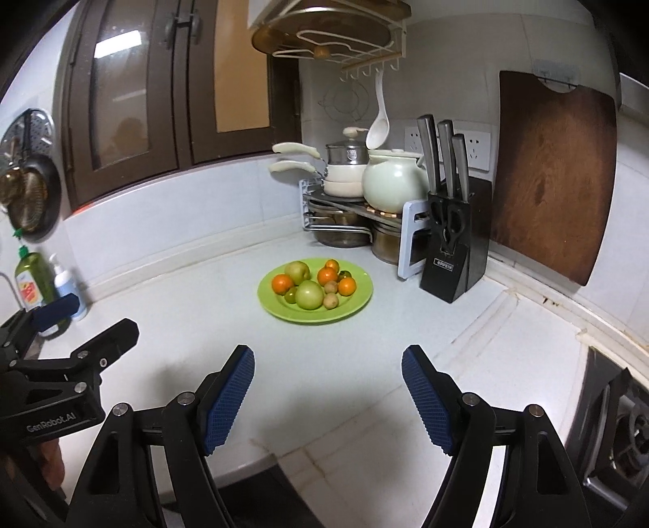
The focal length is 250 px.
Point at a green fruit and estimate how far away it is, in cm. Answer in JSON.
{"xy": [309, 295], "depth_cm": 41.7}
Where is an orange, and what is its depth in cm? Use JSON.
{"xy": [282, 283], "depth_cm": 45.6}
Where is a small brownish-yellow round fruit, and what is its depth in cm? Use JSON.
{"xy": [329, 301], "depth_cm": 42.1}
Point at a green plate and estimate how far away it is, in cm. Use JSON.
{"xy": [271, 301], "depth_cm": 44.1}
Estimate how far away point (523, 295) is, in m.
0.435
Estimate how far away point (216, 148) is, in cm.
59.1
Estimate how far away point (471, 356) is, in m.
0.320
